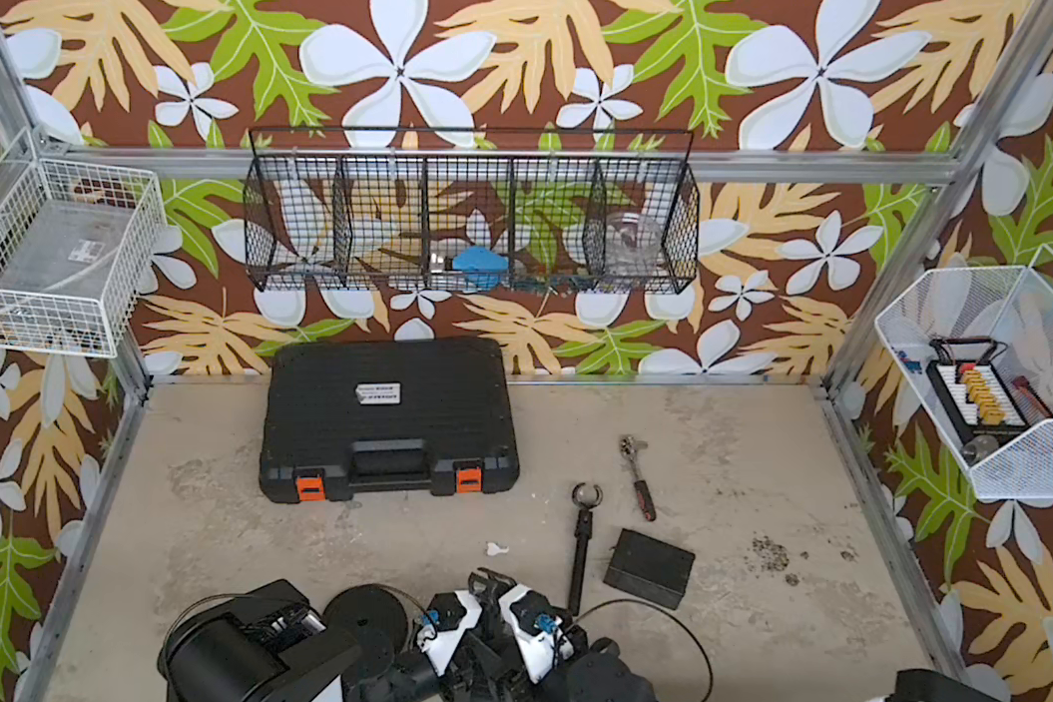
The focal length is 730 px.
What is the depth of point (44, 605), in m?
1.004
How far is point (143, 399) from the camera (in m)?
1.239
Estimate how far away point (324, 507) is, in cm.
106.8
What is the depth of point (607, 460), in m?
1.119
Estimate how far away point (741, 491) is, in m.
1.094
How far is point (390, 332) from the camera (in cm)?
120.7
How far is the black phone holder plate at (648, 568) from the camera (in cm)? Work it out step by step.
Edges: (609, 553), (686, 583)
Physical span ≈ 10.5 cm
Apparent span = √((686 − 609)² + (583 − 553)²) = 83 px
Depth = focal length × physical span ÷ apparent span = 730 × 10.5 ÷ 83 = 92.3 cm
